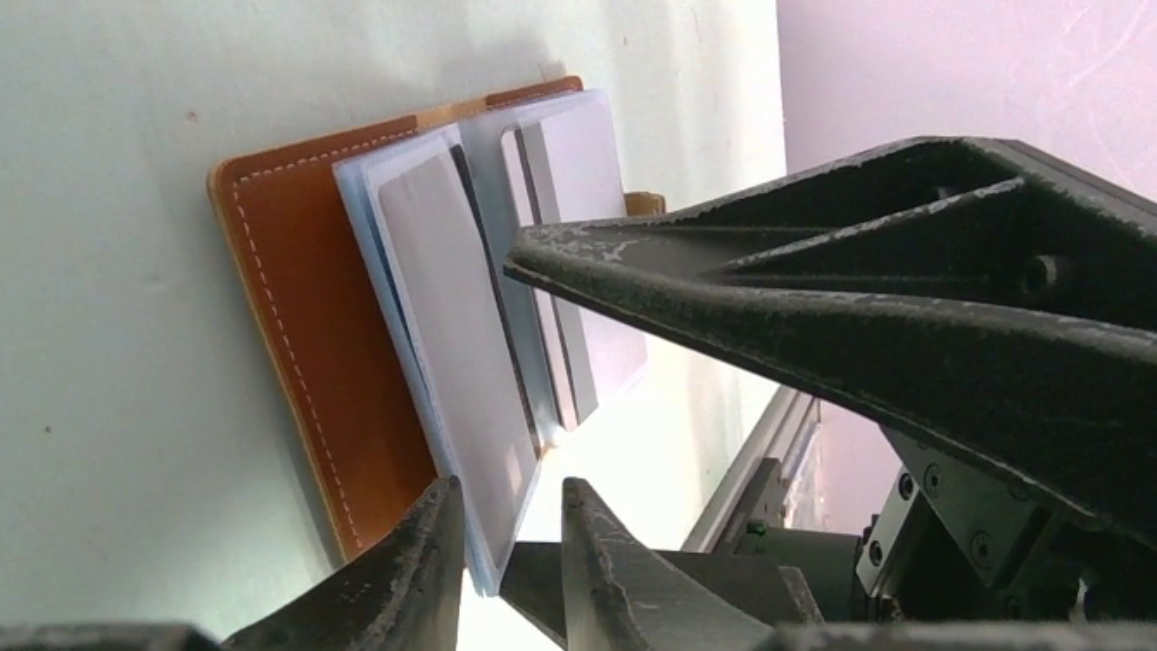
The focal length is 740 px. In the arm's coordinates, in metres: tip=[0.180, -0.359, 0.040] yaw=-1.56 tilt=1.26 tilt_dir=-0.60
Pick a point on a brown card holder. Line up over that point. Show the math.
Brown card holder: pixel (273, 187)
Where the gripper would land: (376, 485)
Offset right in the image: about -0.033 m
Offset up in the image: about 0.058 m
Image right, in the arm's axes = (cos(yaw), sin(yaw)) = (cos(-1.56), sin(-1.56)) = (0.011, -1.000)
Image up, in the arm's axes = (-sin(yaw), cos(yaw)) = (1.000, 0.011)
Move = offset right * image right + offset up * image up = -0.033 * (0.011, -1.000) + 0.058 * (1.000, 0.011) = (0.058, 0.034) m
Target = tip + move = (0.180, -0.359) + (0.058, 0.034) = (0.238, -0.325) m
Length of the move = sqrt(0.058^2 + 0.034^2) = 0.067 m
Already lined up (within 0.02 m)? 0.067 >= 0.02, so no
